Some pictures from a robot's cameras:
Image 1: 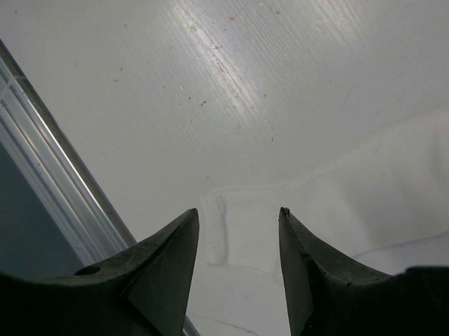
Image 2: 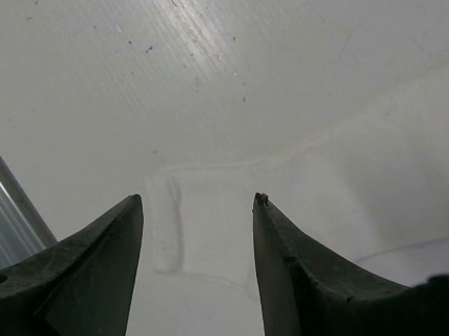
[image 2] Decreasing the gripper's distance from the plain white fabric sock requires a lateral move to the right.
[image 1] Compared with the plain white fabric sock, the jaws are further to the left in the image.
